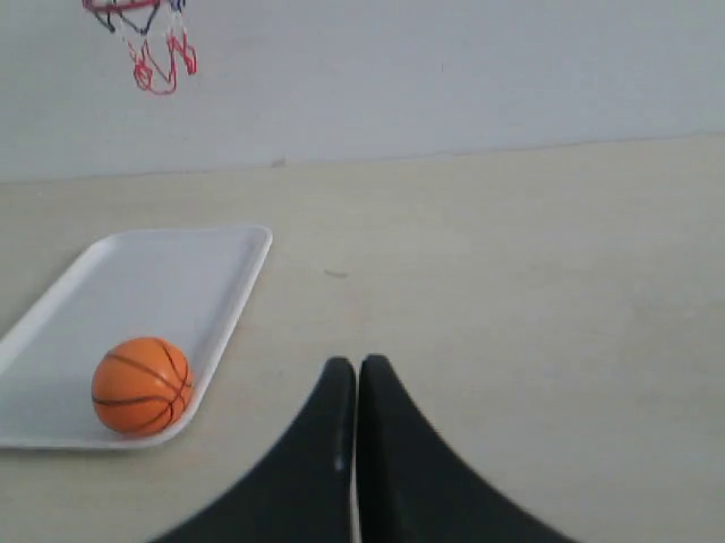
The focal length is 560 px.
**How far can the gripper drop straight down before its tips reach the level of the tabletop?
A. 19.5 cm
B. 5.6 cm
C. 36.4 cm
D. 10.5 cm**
A

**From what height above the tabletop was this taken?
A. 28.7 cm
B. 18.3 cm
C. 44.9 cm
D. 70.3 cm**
A

